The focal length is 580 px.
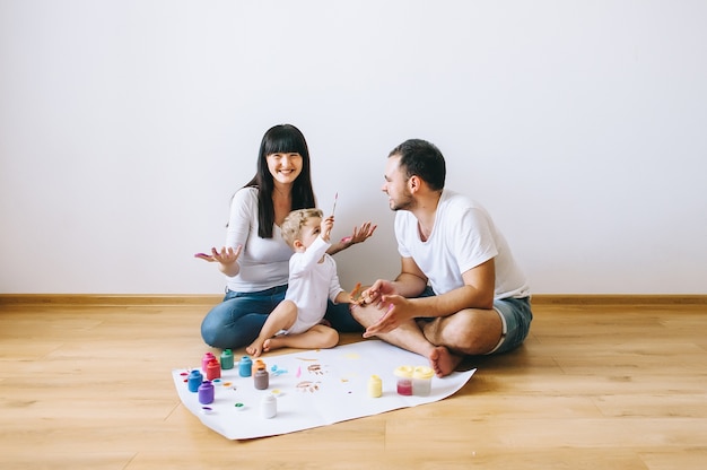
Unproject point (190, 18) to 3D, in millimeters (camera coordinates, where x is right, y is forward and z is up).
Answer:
(-699, 2494, 927)

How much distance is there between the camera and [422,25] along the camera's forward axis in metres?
2.47

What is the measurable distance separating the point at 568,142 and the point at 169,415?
195 centimetres

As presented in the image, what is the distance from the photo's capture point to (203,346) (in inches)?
83.9

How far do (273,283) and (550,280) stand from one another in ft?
4.14

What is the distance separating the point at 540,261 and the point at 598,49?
95cm

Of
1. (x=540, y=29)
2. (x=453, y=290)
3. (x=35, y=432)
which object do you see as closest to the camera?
(x=35, y=432)

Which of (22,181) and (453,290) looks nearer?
(453,290)

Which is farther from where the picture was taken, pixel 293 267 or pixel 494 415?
pixel 293 267

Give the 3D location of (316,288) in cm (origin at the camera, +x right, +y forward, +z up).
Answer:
(-13, 213, -20)

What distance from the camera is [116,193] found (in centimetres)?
261

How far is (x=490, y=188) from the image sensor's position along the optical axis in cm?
257

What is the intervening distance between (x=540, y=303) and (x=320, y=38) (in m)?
1.53

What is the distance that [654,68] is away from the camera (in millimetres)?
2504

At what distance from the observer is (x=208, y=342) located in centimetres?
207

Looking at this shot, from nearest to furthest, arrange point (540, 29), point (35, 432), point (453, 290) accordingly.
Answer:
point (35, 432)
point (453, 290)
point (540, 29)

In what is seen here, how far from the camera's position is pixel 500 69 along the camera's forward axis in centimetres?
249

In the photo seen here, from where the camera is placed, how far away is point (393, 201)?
1.93m

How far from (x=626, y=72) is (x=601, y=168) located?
42 cm

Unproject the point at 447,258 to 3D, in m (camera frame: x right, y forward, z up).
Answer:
(0.32, 1.95, -0.08)

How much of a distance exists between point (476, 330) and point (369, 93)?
3.94 feet

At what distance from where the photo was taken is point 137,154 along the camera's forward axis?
2.58m
